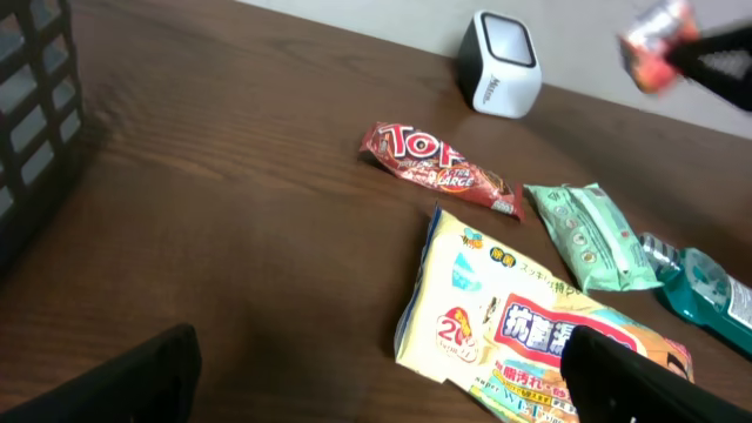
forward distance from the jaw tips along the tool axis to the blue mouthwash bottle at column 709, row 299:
7.1 in.
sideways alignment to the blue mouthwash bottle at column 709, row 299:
10.8 in to the right.
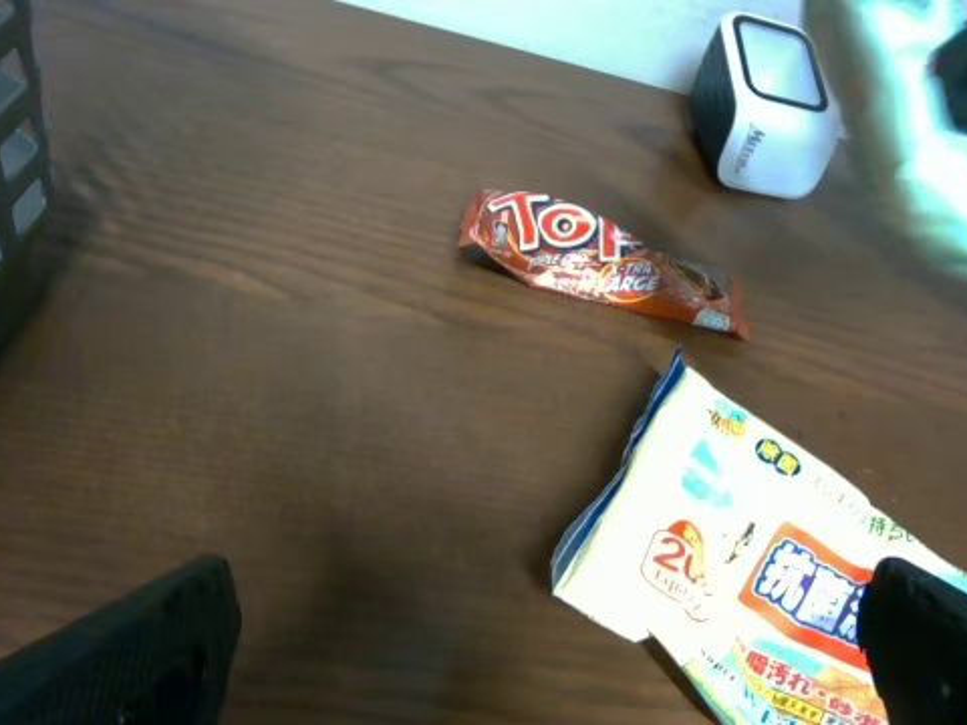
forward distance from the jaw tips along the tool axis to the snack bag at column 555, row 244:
10.2 in.
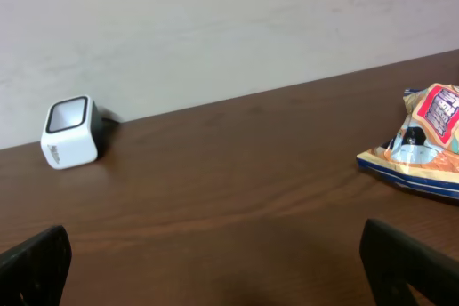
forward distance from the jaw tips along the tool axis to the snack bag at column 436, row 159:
6.7 in.
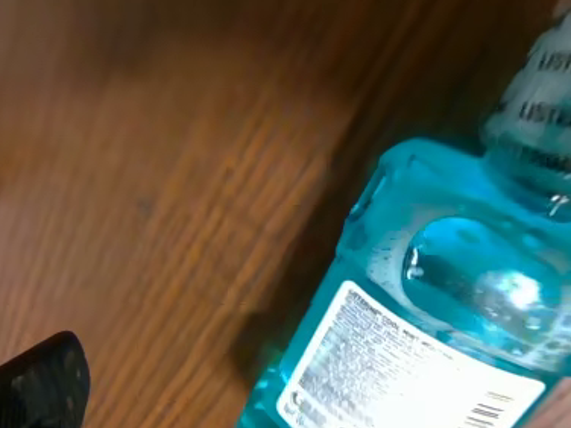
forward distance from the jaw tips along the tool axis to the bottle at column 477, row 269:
1.0 in.
